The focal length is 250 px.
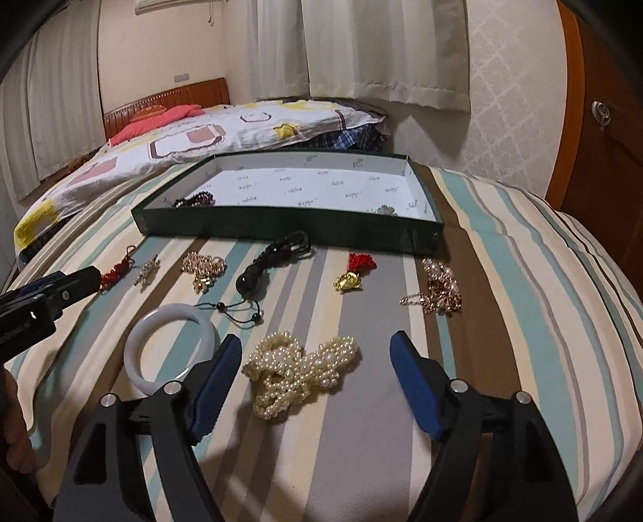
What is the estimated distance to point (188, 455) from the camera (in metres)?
0.04

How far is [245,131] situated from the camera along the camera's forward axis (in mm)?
703

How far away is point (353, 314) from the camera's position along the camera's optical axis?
0.520 feet

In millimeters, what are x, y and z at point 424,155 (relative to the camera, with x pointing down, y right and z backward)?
(-482, 446, -837)

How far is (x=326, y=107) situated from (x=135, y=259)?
3.301 feet

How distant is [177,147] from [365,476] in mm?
843

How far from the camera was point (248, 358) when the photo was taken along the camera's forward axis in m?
0.14

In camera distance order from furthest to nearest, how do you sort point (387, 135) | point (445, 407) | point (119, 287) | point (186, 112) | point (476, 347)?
1. point (186, 112)
2. point (387, 135)
3. point (119, 287)
4. point (476, 347)
5. point (445, 407)

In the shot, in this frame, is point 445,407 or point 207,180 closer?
point 445,407

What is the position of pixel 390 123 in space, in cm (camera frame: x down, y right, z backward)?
(-65.6, 33.0, -87.9)

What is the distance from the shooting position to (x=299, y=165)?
36.9 centimetres

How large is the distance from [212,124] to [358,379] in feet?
3.10

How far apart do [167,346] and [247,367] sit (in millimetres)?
65

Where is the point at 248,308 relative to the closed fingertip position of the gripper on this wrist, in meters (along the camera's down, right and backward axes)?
(-0.014, -0.046, -0.035)

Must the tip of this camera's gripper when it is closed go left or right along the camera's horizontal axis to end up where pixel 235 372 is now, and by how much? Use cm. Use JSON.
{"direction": "left", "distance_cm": 3.7}

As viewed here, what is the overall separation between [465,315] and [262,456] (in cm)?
15.6

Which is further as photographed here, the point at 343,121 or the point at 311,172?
the point at 343,121

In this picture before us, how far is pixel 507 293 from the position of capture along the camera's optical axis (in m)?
0.16

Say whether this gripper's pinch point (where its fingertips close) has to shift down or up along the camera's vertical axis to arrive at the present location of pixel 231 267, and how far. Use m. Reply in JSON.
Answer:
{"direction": "up", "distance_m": 0.043}

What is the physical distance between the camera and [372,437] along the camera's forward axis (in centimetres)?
9.9

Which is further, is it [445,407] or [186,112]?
[186,112]

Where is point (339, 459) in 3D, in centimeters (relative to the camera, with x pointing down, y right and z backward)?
(8.7, 1.2, -9.2)

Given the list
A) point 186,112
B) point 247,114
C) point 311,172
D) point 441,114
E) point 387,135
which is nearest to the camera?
point 311,172

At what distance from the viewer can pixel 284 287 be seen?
17.9 cm

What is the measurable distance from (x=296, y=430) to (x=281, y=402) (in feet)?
0.06

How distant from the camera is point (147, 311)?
0.527 feet

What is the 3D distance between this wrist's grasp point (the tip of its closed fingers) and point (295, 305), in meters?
0.04
